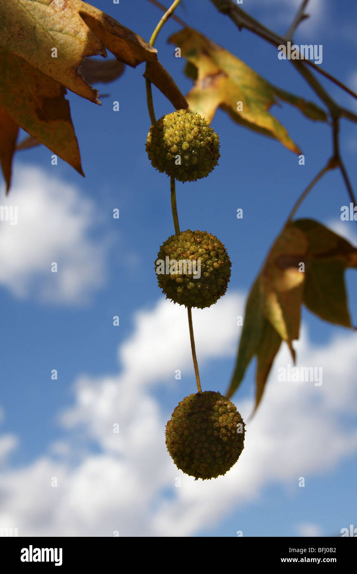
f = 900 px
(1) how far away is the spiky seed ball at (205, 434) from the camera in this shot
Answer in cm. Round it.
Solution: About 29cm.
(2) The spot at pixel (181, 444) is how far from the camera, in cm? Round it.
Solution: About 29cm.
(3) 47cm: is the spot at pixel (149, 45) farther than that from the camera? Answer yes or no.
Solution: No.
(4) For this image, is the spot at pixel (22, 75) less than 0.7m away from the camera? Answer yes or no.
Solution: Yes.
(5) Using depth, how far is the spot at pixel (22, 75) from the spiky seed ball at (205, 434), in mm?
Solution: About 139mm.
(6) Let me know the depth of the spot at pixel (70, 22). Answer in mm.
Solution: About 284mm.
